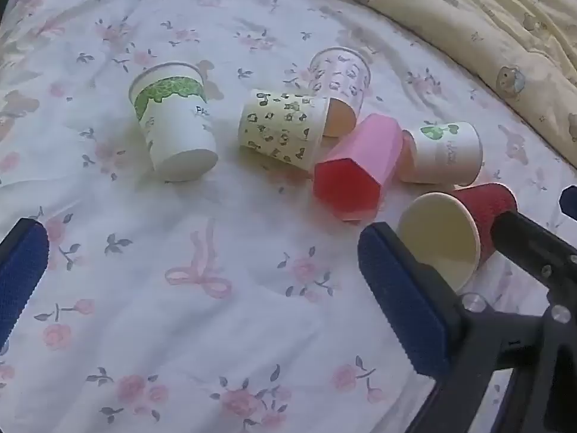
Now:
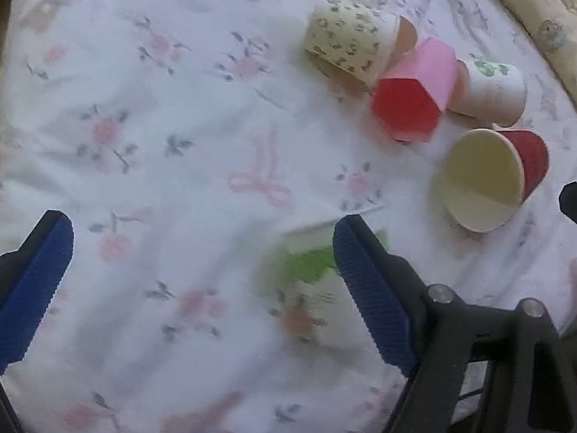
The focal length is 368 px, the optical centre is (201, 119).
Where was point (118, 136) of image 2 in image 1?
[63, 236]
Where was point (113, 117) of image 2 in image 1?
[59, 219]
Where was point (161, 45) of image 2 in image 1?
[105, 153]
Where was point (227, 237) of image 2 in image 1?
[166, 327]
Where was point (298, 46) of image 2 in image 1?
[236, 143]
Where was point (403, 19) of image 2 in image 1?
[335, 102]
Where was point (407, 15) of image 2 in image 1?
[341, 96]
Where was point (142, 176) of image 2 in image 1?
[84, 272]
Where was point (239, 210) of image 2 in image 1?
[177, 301]
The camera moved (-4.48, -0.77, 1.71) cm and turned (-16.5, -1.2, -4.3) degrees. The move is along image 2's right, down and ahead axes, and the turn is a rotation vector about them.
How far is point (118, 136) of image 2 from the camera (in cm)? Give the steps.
Same point in image 1: (63, 236)
Lens distortion: too large to triangulate
Estimated depth: about 25.9 cm
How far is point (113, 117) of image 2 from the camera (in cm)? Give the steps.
Same point in image 1: (59, 219)
Lens distortion: too large to triangulate
Estimated depth: about 26.0 cm
